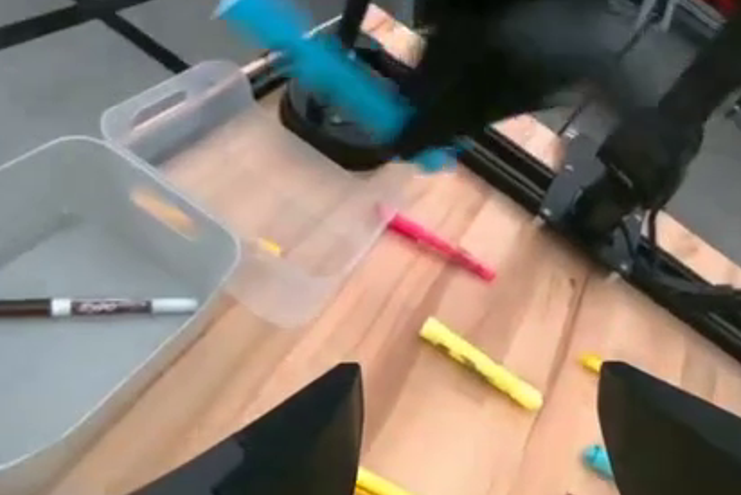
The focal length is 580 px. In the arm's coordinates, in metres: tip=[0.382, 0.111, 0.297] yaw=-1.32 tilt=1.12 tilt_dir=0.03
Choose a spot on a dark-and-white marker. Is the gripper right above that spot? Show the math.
Dark-and-white marker: pixel (78, 305)
Going straight down, the gripper lands: below the image
Error right in the image ≈ -0.142 m
Error up in the image ≈ 0.189 m
Image right, in the arm's axes = (cos(yaw), sin(yaw)) = (cos(-1.32), sin(-1.32)) = (0.248, -0.969)
Image up, in the arm's axes = (-sin(yaw), cos(yaw)) = (0.969, 0.248)
Move = error right × image right + error up × image up = -0.142 × (0.248, -0.969) + 0.189 × (0.969, 0.248) = (0.148, 0.184) m
New position = tip + move = (0.382, 0.111) + (0.148, 0.184) = (0.530, 0.295) m
Distance to move = √(0.148² + 0.184²) = 0.236 m
Lined up (within 0.02 m)? 0.236 ≥ 0.02, so no
